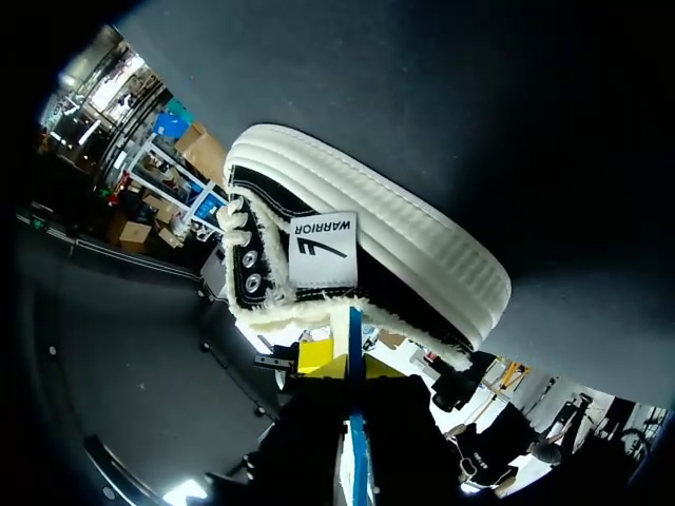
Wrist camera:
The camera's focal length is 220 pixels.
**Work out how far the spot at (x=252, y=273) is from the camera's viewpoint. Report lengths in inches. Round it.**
about 5 inches

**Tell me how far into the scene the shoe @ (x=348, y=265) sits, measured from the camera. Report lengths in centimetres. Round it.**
about 10 centimetres

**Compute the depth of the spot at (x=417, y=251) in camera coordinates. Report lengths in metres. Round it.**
about 0.09 metres

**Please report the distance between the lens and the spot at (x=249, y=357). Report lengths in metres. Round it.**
about 3.23 metres

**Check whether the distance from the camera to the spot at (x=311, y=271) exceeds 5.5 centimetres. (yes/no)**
yes

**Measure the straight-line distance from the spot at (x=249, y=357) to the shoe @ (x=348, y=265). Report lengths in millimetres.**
about 3863 millimetres

